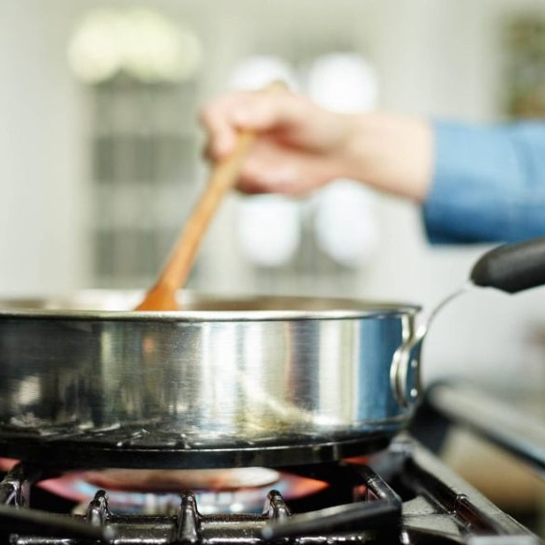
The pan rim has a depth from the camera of 25 inches.
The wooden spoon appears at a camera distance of 34 inches.
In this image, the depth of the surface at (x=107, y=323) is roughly 25 inches.
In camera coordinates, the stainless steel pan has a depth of 25 inches.
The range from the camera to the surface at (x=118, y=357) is 25 inches.
